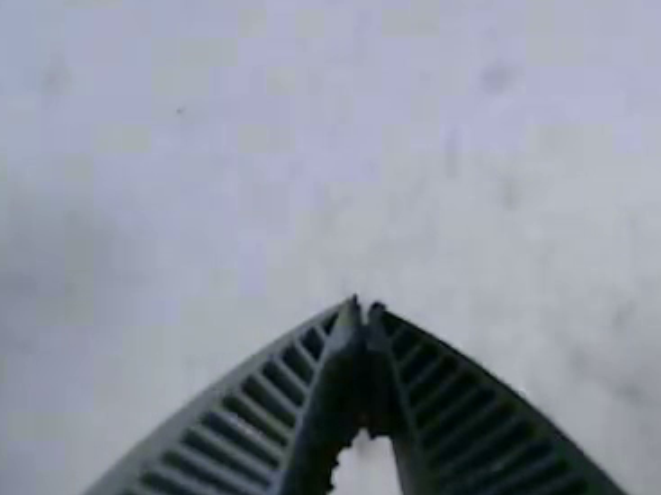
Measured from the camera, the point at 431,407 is 4.2 in away.
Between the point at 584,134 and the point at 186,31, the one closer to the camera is the point at 186,31.
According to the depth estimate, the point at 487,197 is 7.9 in from the camera.
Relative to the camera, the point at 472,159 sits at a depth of 8.0 in.
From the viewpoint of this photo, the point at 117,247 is 6.6 in away.
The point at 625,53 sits 9.1 in from the camera.
